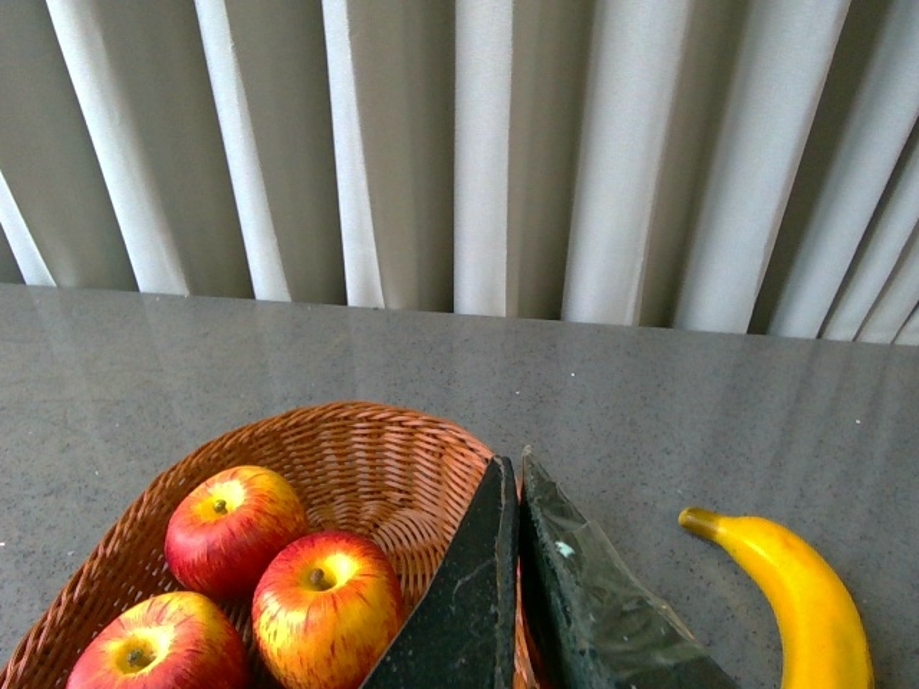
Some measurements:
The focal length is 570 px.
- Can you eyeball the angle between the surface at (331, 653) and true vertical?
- 35 deg.
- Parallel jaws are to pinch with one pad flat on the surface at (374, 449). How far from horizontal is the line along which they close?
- 17 deg.
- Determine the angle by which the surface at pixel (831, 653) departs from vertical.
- 79 deg.
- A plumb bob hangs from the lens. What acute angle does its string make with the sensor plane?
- 31 deg.
